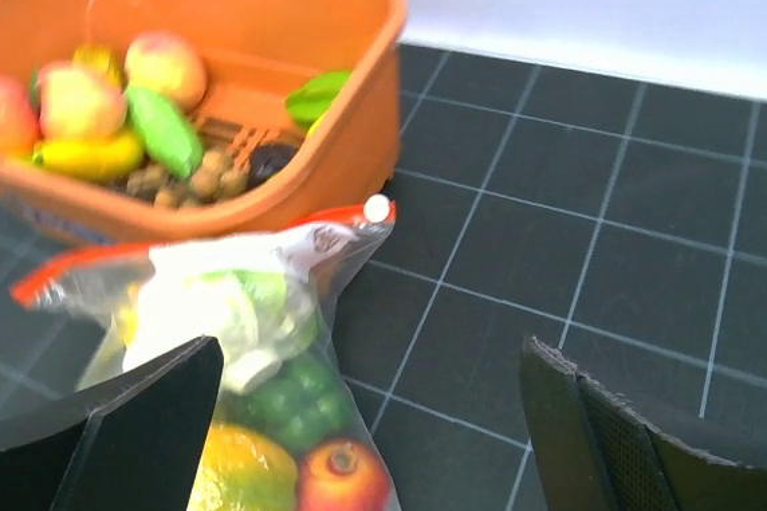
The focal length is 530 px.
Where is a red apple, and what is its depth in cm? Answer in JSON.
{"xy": [342, 488], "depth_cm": 30.1}
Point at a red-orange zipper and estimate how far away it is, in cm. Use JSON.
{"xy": [77, 258], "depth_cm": 34.6}
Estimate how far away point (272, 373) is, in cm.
30.3
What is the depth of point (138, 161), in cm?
51.1
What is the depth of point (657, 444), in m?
0.080
